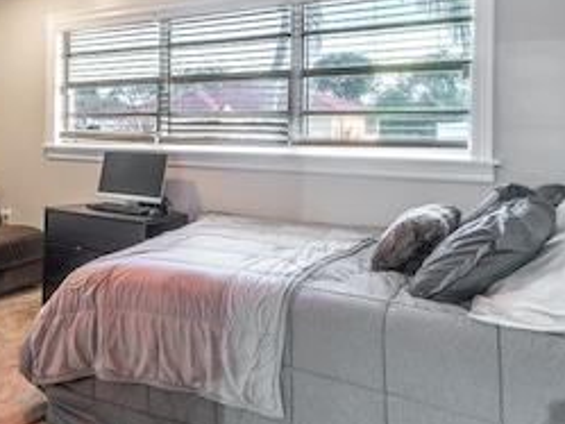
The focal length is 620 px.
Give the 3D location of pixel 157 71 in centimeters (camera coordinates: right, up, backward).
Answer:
(-88, 99, -423)

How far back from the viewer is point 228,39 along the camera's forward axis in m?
3.99

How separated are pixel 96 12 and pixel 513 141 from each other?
2.79 metres

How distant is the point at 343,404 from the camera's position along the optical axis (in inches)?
82.7

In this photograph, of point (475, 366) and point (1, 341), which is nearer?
point (475, 366)

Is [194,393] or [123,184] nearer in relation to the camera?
[194,393]

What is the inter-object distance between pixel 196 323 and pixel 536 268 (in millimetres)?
1045

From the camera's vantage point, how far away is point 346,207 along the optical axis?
3.71 meters

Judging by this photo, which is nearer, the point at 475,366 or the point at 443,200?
the point at 475,366

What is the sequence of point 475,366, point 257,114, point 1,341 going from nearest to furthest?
point 475,366 < point 1,341 < point 257,114

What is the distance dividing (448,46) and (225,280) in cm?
197

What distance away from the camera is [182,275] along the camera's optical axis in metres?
2.32

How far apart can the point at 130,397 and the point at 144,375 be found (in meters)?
0.14

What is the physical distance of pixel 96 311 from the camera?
2.36 meters

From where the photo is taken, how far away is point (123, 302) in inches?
91.5

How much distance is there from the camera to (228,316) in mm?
2194

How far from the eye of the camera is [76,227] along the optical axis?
150 inches

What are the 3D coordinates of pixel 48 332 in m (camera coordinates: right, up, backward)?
(-0.94, -0.49, -2.43)

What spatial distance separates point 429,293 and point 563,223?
657 millimetres

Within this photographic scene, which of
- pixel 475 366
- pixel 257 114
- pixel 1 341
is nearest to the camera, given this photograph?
pixel 475 366

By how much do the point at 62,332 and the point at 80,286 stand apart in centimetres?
20

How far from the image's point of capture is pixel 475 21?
11.1ft

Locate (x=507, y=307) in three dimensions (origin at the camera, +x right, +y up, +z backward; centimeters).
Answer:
(58, -25, -201)
